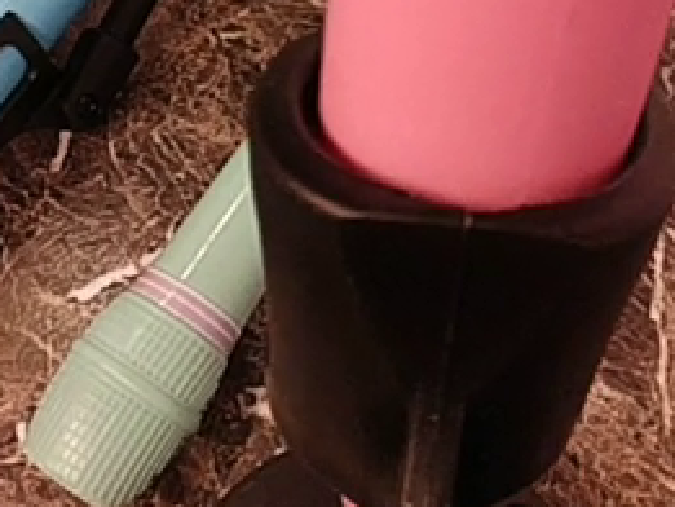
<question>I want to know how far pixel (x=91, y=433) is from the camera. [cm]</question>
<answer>Estimated at 24.1 cm.</answer>
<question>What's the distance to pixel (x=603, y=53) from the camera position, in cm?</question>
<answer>That's 6.7 cm.</answer>
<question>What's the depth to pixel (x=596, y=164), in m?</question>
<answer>Roughly 0.074 m.</answer>
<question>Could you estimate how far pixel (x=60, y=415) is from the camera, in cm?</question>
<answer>It's 24.5 cm away.</answer>
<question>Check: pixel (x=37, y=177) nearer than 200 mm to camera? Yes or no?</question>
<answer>No</answer>
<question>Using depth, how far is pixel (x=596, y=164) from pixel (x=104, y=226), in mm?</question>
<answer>roughly 267 mm</answer>
